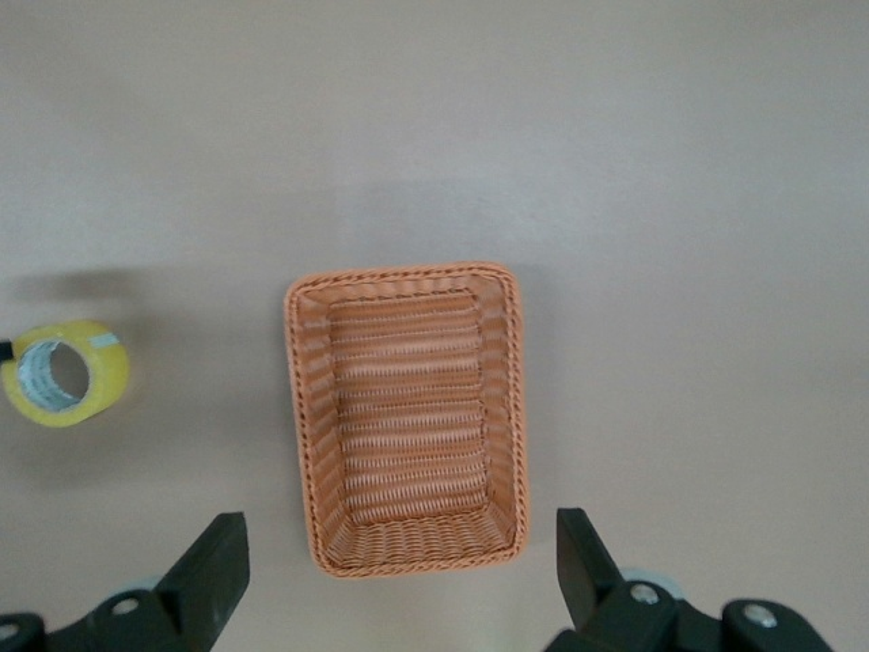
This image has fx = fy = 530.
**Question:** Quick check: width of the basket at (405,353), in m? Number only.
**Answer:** 0.239

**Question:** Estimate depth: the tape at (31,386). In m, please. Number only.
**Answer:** 0.558

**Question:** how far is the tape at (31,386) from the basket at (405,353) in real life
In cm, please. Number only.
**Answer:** 40.2

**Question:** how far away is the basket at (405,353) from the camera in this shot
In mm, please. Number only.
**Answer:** 598

